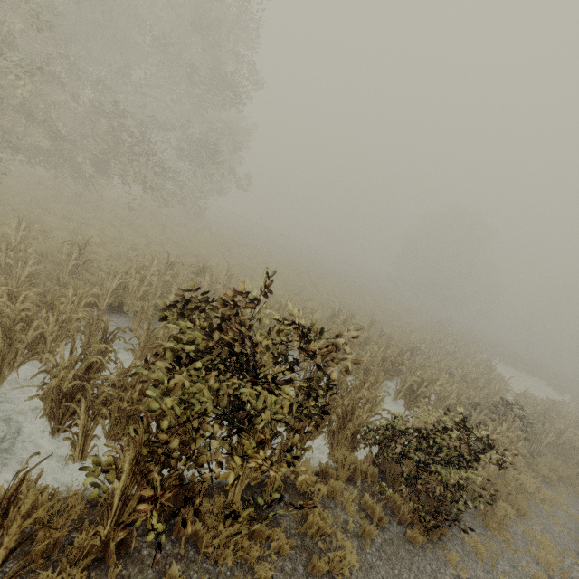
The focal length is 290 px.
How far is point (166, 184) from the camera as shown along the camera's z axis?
64.6ft

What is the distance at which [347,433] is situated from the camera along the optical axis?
7.26 m

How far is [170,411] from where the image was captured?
10.3ft

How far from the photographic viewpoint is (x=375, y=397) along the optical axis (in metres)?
9.02

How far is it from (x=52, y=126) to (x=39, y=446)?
12768mm

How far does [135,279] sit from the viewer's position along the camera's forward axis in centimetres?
895

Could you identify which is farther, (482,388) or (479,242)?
(479,242)

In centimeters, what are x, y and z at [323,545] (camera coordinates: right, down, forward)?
(57, 428, 485)

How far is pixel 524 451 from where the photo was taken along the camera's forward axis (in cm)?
874

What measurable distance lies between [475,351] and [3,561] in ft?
95.8

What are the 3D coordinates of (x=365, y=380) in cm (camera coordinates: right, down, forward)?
(238, 284, 903)

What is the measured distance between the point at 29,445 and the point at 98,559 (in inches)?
94.2

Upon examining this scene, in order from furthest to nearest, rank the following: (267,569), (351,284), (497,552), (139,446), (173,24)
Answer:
(351,284) > (173,24) > (497,552) > (267,569) > (139,446)

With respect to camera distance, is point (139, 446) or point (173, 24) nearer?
point (139, 446)

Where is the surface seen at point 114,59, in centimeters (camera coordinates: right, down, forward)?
(-962, -1265, 1591)

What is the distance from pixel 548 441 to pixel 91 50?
28.4 m

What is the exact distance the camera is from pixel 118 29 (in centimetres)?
1447

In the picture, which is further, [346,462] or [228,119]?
[228,119]

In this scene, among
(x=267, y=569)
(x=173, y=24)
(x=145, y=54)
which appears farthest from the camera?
(x=145, y=54)

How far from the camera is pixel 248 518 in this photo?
423cm

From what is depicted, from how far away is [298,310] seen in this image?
205 inches
